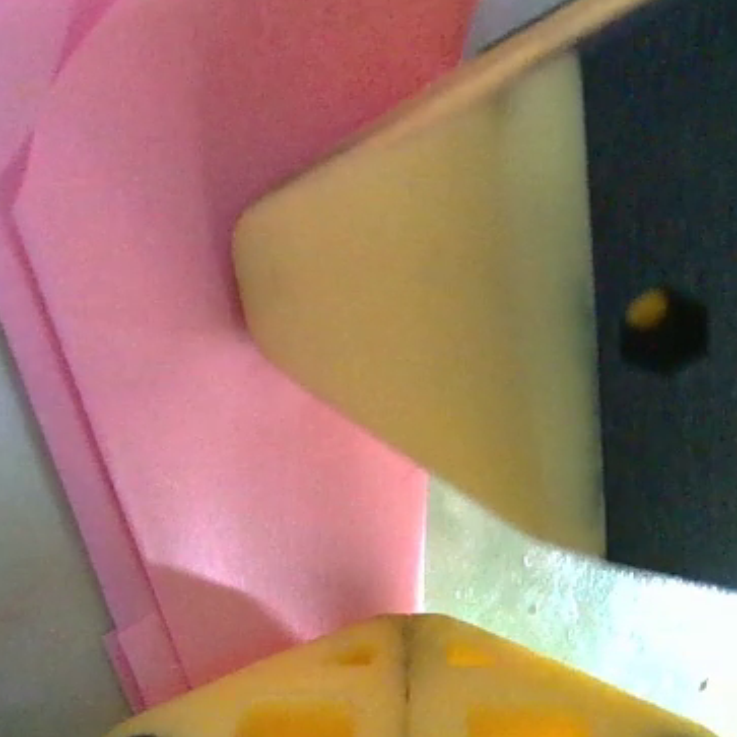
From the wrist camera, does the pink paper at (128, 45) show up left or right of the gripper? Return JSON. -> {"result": "left"}
